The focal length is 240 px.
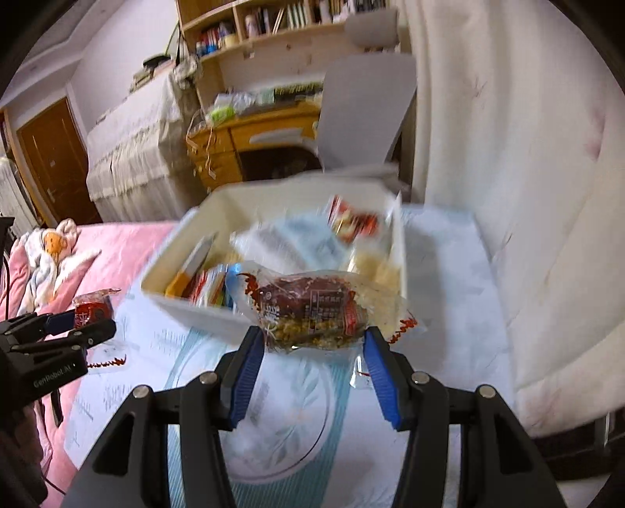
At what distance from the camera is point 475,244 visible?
336 mm

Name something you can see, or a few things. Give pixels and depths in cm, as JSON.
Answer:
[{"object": "wrapped snack", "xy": [312, 312], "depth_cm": 11.0}]

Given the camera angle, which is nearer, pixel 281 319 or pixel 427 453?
pixel 427 453

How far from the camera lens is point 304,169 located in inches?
60.27

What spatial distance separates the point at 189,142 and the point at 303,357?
1.387 meters

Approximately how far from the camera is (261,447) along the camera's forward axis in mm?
193

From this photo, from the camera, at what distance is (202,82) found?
1067mm

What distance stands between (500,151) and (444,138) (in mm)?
102

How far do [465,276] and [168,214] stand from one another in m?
1.798

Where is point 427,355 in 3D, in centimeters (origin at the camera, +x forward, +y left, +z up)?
(23.7, -13.0, -9.7)

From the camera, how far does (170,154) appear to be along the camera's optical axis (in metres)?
1.161

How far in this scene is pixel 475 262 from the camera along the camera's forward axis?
0.312 meters

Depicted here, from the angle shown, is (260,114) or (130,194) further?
(130,194)

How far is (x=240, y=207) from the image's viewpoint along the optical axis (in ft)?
1.376

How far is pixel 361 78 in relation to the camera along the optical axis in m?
0.598

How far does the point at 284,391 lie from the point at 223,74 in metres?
1.901

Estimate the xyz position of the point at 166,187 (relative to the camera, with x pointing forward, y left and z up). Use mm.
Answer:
(1293, 965, 537)

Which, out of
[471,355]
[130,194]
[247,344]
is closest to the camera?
[247,344]
